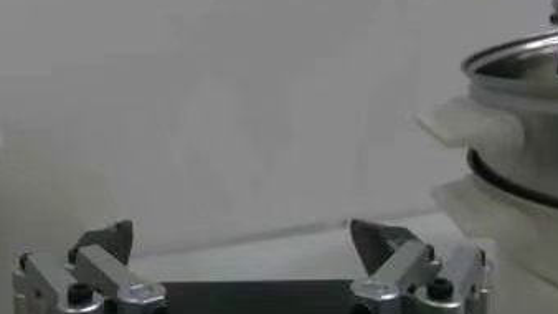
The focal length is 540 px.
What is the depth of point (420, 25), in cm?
65.9
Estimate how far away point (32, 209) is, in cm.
73.1
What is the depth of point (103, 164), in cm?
71.4
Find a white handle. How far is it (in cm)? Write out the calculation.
Position in the image: (468, 126)
Endpoints: (421, 123), (520, 123)
Apparent size = 520 - 421 = 99 px
True size ≈ 6.3 cm
Depth = focal length · true size / apparent size = 540 · 6.3 / 99 = 34.4 cm
